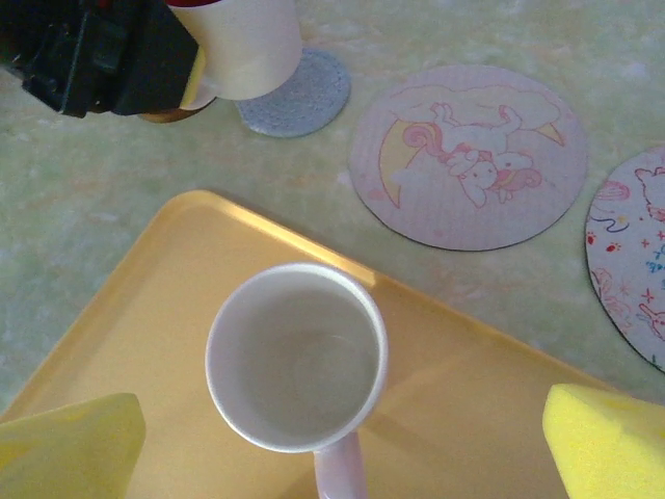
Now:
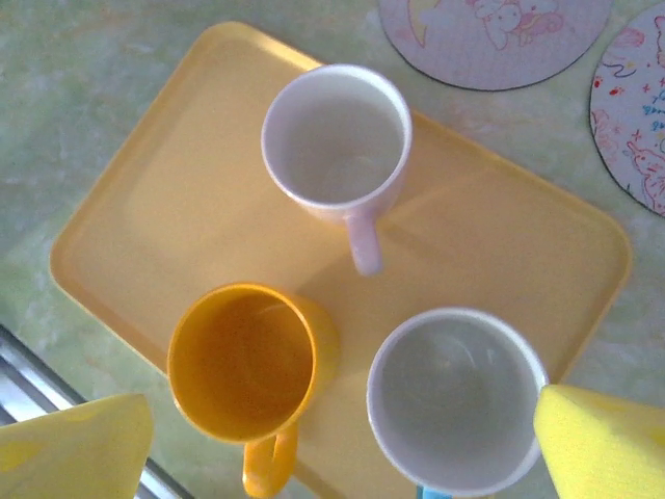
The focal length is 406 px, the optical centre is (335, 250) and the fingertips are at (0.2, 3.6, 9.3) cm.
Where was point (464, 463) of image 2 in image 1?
out of view
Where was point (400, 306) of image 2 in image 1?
out of view
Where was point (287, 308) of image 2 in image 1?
out of view
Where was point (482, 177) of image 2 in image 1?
[479, 354]
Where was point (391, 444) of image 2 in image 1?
out of view
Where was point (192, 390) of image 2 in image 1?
out of view
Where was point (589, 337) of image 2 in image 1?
out of view
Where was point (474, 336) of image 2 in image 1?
out of view
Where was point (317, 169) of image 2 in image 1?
[281, 367]
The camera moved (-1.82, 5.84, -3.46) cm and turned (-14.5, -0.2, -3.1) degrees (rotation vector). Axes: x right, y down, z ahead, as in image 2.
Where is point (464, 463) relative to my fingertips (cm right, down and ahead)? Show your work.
In image 1: out of view, so can't triangulate
Depth by eye: about 19.4 cm
Right of the camera: about 6.3 cm
Down from the camera: about 10.3 cm
From the fingertips = (right, down, depth) - fingertips = (6.3, 10.3, 19.4) - (0.2, 3.6, 9.3) = (6.1, 6.7, 10.1) cm
Is that point where the fingertips would close? no
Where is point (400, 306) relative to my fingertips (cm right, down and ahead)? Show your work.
In image 1: out of view, so can't triangulate
Depth by eye: about 29.5 cm
Right of the camera = (x - centre x) * depth / focal length = (400 - 335) * 29.5 / 406 = 4.7 cm
Down from the camera = (y - centre y) * depth / focal length = (306 - 250) * 29.5 / 406 = 4.1 cm
From the fingertips = (right, down, depth) - fingertips = (4.7, 4.1, 29.5) - (0.2, 3.6, 9.3) = (4.5, 0.5, 20.2) cm
Is that point where the fingertips would close? no
